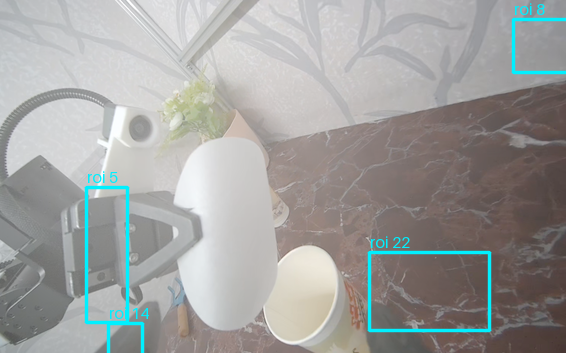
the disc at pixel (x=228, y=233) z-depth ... 16.4 centimetres
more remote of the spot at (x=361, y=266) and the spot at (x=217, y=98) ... The spot at (x=217, y=98)
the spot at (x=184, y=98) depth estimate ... 65.9 centimetres
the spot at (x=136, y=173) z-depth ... 21.6 centimetres
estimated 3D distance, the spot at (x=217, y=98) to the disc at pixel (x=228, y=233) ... 69.4 centimetres
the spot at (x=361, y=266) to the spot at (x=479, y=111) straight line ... 31.3 centimetres
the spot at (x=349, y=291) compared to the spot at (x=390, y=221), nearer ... The spot at (x=349, y=291)
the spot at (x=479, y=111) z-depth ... 45.8 centimetres
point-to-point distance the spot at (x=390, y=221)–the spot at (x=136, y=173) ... 38.4 centimetres
